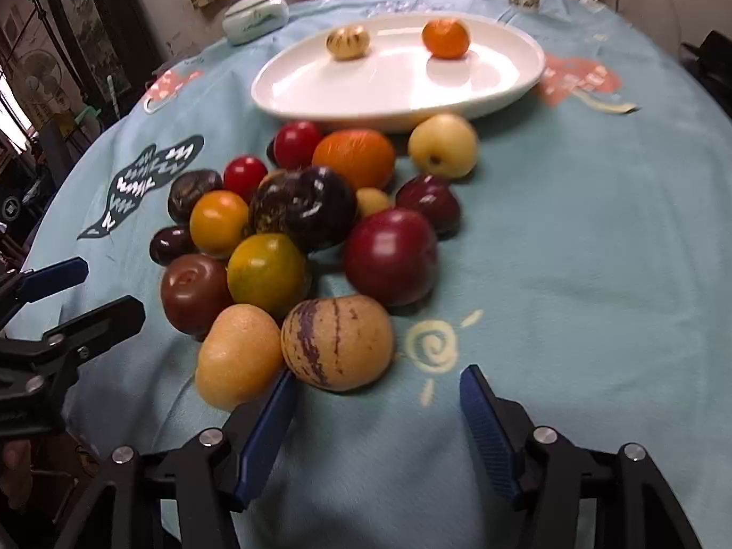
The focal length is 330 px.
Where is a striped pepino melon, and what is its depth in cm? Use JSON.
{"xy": [339, 343], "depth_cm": 10.2}
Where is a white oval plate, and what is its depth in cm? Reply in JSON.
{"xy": [384, 85], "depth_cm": 23.9}
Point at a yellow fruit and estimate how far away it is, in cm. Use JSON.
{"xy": [238, 357], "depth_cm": 10.3}
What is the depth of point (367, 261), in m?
0.12
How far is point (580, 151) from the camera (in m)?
0.17
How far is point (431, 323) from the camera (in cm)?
13.7
